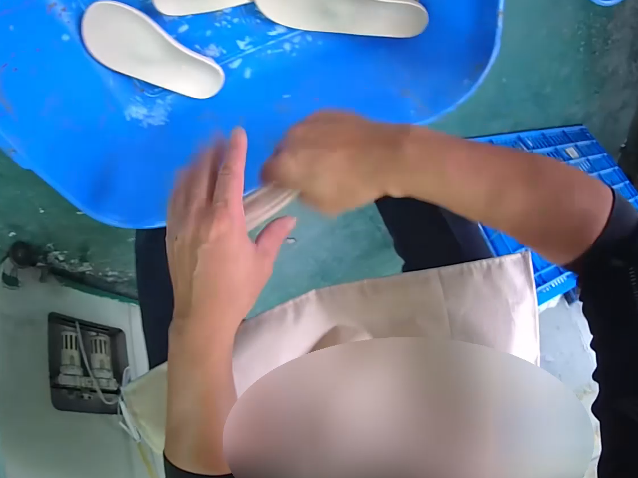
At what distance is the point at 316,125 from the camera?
28.7 centimetres

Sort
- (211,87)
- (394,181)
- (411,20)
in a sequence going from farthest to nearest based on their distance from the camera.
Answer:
(211,87)
(411,20)
(394,181)

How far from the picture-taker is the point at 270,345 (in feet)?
1.25

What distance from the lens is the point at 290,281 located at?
1.13 meters

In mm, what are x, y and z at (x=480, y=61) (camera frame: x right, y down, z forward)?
(217, -236, 389)

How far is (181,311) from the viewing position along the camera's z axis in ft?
0.86

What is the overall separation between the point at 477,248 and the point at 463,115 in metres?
0.48

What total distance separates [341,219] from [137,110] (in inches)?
23.72

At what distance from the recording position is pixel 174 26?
38.4cm

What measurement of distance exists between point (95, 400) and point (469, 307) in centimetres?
86.9

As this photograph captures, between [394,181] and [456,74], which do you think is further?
[456,74]

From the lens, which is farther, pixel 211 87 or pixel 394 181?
pixel 211 87

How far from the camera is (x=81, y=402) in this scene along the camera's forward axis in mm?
650

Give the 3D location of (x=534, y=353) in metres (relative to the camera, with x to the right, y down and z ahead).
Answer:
(0.253, 0.140, 0.343)

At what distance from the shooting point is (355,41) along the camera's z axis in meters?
0.45

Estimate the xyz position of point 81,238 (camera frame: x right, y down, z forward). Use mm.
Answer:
(-574, 9, 706)

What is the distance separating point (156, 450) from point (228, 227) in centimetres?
27.4

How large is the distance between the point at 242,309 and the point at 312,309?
0.476 feet

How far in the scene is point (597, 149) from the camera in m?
0.83

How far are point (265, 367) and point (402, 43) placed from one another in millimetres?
464

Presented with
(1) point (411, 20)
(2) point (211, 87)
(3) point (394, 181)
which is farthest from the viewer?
(2) point (211, 87)

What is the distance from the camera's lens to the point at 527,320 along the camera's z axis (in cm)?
34.4
